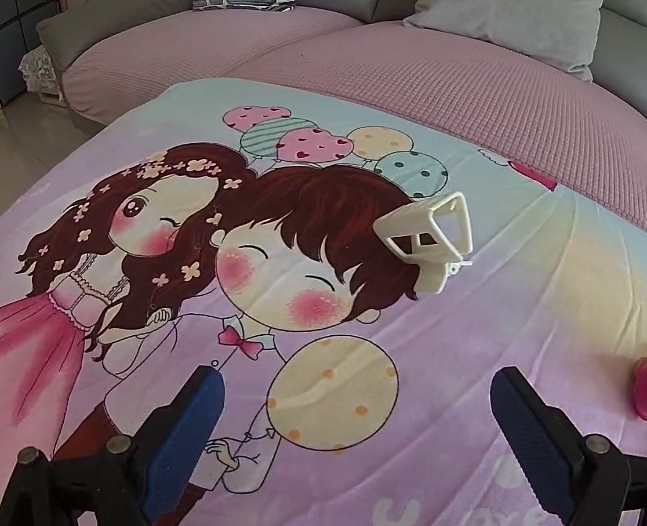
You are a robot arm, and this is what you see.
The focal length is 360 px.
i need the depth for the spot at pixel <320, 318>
about 19.5 cm
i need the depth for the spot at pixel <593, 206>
about 26.0 cm
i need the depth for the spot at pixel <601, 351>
about 16.8 cm
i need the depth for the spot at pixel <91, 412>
about 15.7 cm
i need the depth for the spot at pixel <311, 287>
about 20.7 cm
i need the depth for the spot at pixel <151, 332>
about 19.1 cm
